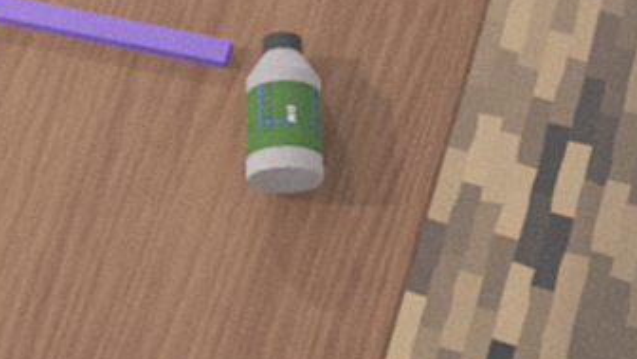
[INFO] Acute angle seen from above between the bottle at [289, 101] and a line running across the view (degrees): 88
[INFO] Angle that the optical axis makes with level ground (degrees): 69
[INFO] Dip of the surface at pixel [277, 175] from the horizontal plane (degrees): 89
